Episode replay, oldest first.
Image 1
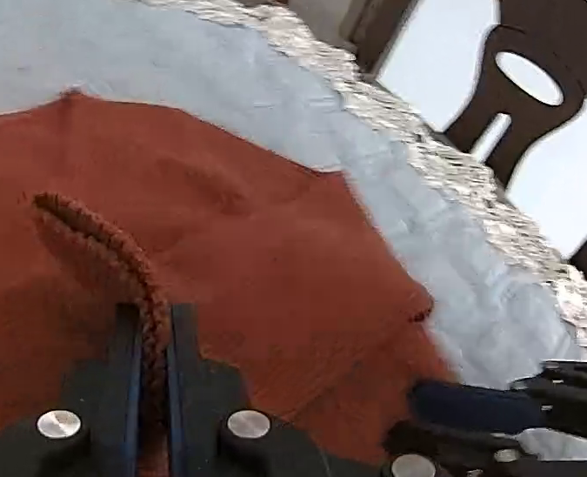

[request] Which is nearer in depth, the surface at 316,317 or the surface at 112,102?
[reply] The surface at 316,317.
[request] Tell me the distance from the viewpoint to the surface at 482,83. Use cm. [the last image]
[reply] 57.3 centimetres.
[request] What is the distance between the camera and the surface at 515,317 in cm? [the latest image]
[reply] 31.5 centimetres.
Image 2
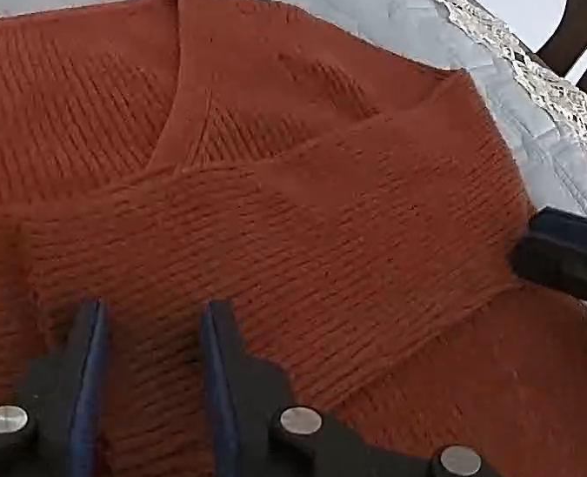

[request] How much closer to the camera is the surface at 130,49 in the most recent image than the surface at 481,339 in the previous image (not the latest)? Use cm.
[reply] 9.1 centimetres.
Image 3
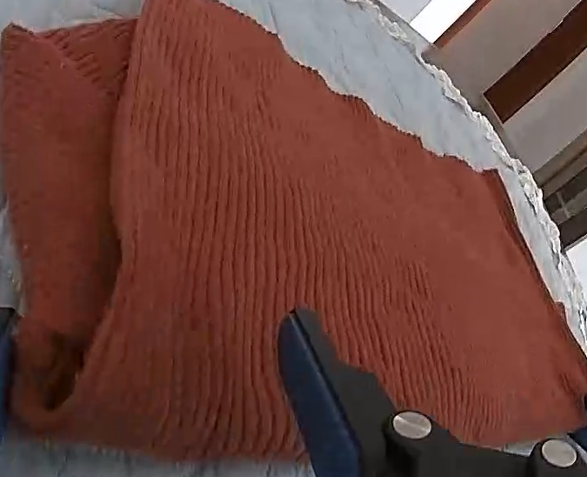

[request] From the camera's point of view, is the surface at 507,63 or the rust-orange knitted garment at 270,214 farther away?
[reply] The surface at 507,63.
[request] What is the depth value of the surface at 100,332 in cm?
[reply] 10.9 centimetres.
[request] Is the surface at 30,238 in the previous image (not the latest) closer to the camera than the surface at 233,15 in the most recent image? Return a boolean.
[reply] True
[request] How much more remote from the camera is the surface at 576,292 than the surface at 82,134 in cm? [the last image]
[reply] 38.9 centimetres.
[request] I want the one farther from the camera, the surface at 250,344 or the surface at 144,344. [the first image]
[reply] The surface at 250,344.
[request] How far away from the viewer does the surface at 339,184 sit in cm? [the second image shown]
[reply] 18.8 centimetres.
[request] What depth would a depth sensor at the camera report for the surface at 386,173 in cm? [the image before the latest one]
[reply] 20.2 centimetres.
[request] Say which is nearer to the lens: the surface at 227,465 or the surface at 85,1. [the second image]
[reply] The surface at 227,465.
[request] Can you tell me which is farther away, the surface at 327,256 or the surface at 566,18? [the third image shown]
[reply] The surface at 566,18.
